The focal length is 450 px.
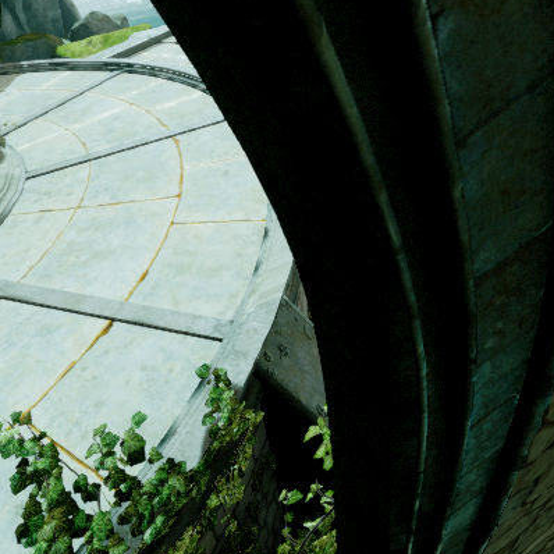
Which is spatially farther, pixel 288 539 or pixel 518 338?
pixel 288 539

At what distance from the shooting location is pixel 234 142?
7170 mm

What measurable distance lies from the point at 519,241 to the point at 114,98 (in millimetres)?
10007

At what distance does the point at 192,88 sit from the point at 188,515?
8314mm

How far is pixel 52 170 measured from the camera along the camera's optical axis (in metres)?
7.00

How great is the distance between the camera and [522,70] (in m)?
0.59

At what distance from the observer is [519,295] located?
1.03 meters

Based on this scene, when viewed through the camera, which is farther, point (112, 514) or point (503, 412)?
point (112, 514)

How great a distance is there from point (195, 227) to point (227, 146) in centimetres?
214

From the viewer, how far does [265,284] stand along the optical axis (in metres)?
4.50

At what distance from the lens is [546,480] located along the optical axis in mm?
2160

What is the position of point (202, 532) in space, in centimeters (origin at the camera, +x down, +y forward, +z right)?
(196, 385, -59)

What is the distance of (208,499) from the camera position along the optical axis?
137 inches

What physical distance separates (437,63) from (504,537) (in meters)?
2.71

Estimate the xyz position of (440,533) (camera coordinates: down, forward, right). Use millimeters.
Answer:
(1022, 1989, 667)

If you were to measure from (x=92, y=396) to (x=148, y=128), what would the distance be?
5.44 meters

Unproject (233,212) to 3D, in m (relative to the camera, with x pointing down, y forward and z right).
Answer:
(-0.89, 5.75, -0.58)

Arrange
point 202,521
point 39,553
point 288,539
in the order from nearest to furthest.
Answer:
point 39,553 < point 202,521 < point 288,539

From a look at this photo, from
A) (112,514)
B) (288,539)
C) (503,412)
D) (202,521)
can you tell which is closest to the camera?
(503,412)

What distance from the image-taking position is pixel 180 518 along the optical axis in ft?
10.6

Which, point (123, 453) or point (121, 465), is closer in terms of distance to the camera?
point (123, 453)

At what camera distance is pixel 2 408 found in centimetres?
402

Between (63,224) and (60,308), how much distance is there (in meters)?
1.65
